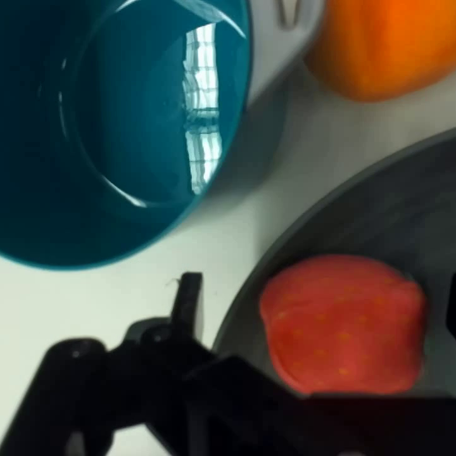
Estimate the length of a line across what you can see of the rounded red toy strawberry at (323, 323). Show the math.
Physical size ~ 4.9 cm
Edges: (262, 323), (424, 324)
Apparent size = sqrt((424 - 262)**2 + (324 - 323)**2) = 162 px
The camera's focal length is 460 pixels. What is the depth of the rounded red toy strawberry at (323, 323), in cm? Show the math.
Distance = focal length * physical size / apparent size = 460 * 4.9 / 162 = 13.9 cm
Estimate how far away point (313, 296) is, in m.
0.143
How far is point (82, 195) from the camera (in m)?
0.200
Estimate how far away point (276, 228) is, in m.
0.197
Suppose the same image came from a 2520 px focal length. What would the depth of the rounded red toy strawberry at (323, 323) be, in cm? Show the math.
Distance = focal length * physical size / apparent size = 2520 * 4.9 / 162 = 76.2 cm
